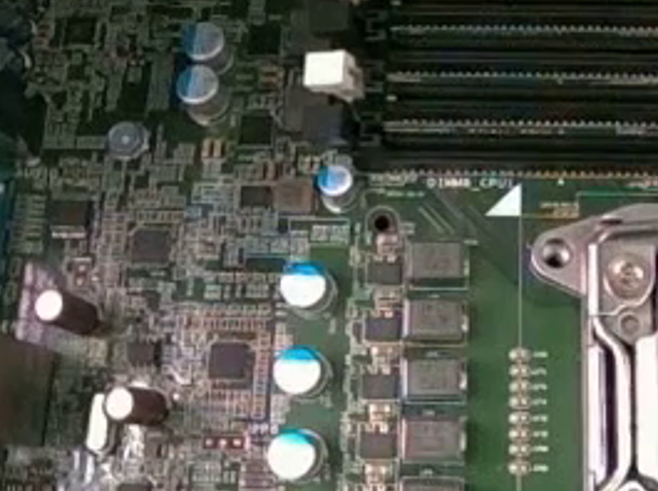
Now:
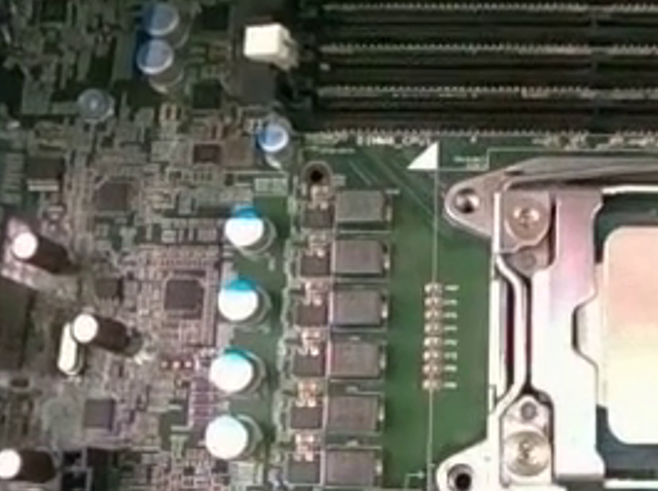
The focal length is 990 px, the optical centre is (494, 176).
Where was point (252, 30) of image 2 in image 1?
[312, 57]
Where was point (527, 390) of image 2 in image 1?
[633, 476]
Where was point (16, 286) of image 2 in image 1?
[36, 350]
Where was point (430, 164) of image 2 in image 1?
[513, 211]
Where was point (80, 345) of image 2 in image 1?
[112, 421]
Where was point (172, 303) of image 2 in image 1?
[217, 371]
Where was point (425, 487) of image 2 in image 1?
out of view
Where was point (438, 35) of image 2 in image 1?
[520, 63]
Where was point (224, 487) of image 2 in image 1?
out of view
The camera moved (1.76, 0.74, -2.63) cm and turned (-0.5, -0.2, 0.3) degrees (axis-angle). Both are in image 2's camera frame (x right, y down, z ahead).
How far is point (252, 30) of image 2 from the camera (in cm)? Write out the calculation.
In image 1: (312, 57)
Lens distortion: small
Corrected for the turn = (312, 57) rotated by (0.5, 0.2, -0.3) degrees = (315, 49)
Shift in x = 315 - 252 = 63 px
Pixels from centre = 315 - 494 = -179 px
Depth = (focal length * move right - pixels from centre * move ahead) / shift = (990 * 1.76 - (-179) * (-2.63)) / 63 = (1742.4 - 470.77) / 63 = 1271.63 / 63 = 20.2 cm
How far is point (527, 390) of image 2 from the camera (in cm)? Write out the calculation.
In image 1: (633, 476)
Lens distortion: small
Corrected for the turn = (633, 476) rotated by (0.5, 0.2, -0.3) degrees = (638, 466)
Shift in x = 638 - 527 = 111 px
Pixels from centre = 638 - 494 = 144 px
Depth = (focal length * move right - pixels from centre * move ahead) / shift = (990 * 1.76 - 144 * (-2.63)) / 111 = (1742.4 - (-378.72)) / 111 = 2121.12 / 111 = 19.1 cm
